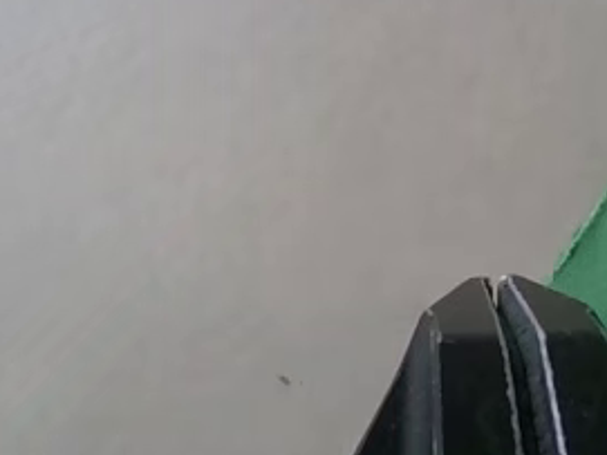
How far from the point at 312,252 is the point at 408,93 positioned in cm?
2.6

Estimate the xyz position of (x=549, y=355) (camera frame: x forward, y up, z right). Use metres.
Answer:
(0.071, -0.011, 0.020)

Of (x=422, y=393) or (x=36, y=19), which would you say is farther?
(x=36, y=19)

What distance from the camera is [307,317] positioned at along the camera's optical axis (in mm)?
107

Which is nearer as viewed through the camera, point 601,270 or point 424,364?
point 424,364

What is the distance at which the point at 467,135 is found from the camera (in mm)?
112

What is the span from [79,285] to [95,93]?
30mm

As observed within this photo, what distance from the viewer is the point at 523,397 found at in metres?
0.07

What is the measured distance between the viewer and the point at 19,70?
0.14m

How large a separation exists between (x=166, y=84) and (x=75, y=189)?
0.02 metres

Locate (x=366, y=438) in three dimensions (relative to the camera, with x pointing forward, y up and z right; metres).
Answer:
(0.073, -0.017, 0.005)

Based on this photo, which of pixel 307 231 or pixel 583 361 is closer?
pixel 583 361

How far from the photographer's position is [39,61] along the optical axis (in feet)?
0.45

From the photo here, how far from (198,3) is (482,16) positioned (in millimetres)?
43

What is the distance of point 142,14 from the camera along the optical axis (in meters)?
0.14

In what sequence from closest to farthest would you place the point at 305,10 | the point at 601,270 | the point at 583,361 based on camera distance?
the point at 583,361
the point at 601,270
the point at 305,10

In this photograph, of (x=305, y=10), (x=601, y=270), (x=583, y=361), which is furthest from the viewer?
(x=305, y=10)

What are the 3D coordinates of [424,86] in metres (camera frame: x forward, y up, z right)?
(0.118, 0.019, 0.016)

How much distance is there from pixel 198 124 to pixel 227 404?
41 mm

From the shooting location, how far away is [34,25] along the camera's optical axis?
0.14 meters

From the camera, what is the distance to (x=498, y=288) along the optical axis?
0.315ft

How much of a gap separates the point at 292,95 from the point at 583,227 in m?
0.04

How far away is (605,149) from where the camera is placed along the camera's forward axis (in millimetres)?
104
